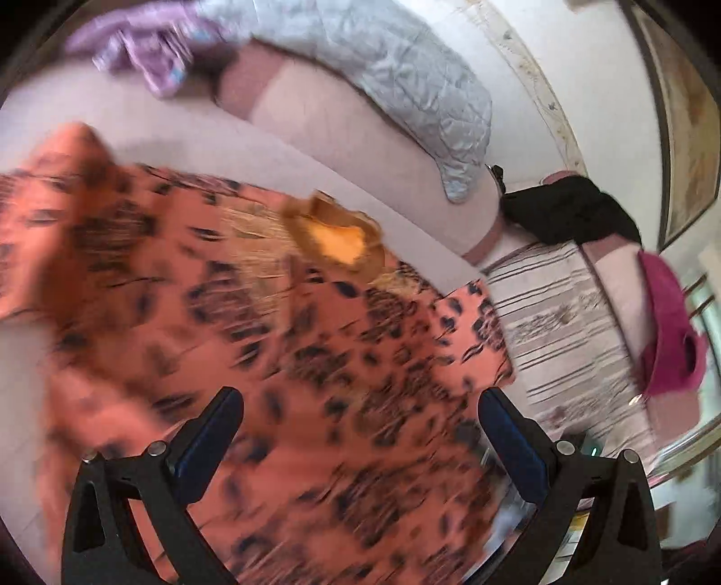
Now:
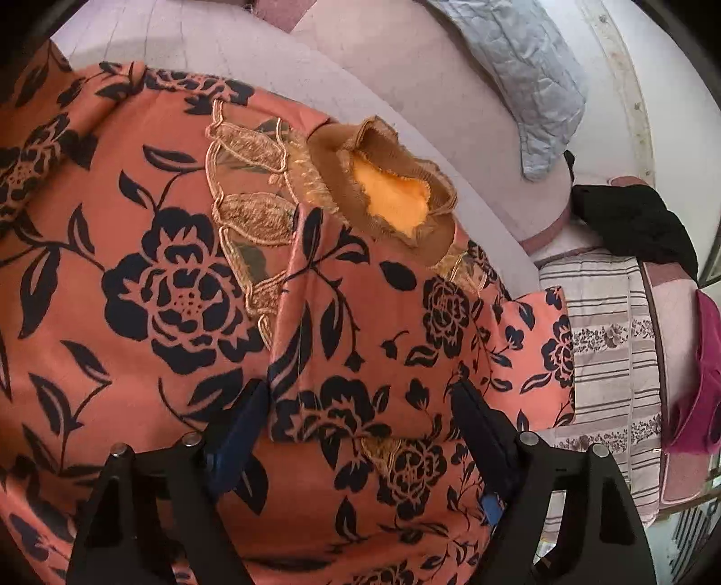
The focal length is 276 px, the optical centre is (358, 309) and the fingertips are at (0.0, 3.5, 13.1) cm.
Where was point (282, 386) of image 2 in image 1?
[284, 349]
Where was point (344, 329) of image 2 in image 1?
[315, 320]
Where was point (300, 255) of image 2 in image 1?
[285, 282]
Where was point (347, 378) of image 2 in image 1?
[320, 346]
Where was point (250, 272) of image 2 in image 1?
[259, 292]
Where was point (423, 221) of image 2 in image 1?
[360, 253]
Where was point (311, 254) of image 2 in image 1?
[290, 281]
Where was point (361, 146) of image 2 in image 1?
[311, 211]
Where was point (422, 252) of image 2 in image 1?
[361, 273]
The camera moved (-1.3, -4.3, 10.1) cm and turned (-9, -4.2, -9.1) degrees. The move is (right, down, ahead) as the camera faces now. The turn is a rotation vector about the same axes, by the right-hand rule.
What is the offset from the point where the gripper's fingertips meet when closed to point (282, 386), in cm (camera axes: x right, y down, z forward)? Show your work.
Same point in image 1: (284, 349)
Lens distortion: small
Corrected for the turn = (284, 349) rotated by (9, 4.2, 9.1) degrees = (304, 295)
Disparity in y = 295 - 386 = -91 px
Pixels from centre = 295 - 309 = -14 px
Depth = (focal length * move down - pixels from centre * move ahead) / disparity = (276 * (-4.3) - (-14) * 10.1) / (-91) = (-1186.8 - (-141.4)) / (-91) = -1045.4 / (-91) = 11.5 cm
Right of the camera: about -3.4 cm
Down from the camera: about 3.4 cm
From the fingertips = (right, down, depth) - fingertips = (-3.4, 3.4, 11.5) - (0.0, 3.5, 13.1) = (-3.4, -0.1, -1.6) cm
Would closing now pinch that exact spot? maybe
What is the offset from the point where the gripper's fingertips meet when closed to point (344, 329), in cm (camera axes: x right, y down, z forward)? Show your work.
Same point in image 1: (315, 320)
Lens distortion: small
Corrected for the turn = (315, 320) rotated by (9, 4.2, 9.1) degrees = (337, 271)
Disparity in y = 271 - 329 = -58 px
Pixels from centre = 271 - 309 = -38 px
Depth = (focal length * move down - pixels from centre * move ahead) / disparity = (276 * (-4.3) - (-38) * 10.1) / (-58) = (-1186.8 - (-383.8)) / (-58) = -803 / (-58) = 13.8 cm
Right of the camera = (x - centre x) * depth / focal length = (344 - 358) * 13.8 / 276 = -0.7 cm
Down from the camera = (y - centre y) * depth / focal length = (329 - 309) * 13.8 / 276 = 1.0 cm
From the fingertips = (right, down, depth) - fingertips = (-0.7, 1.0, 13.8) - (0.0, 3.5, 13.1) = (-0.7, -2.5, 0.7) cm
Would closing now pinch that exact spot? no
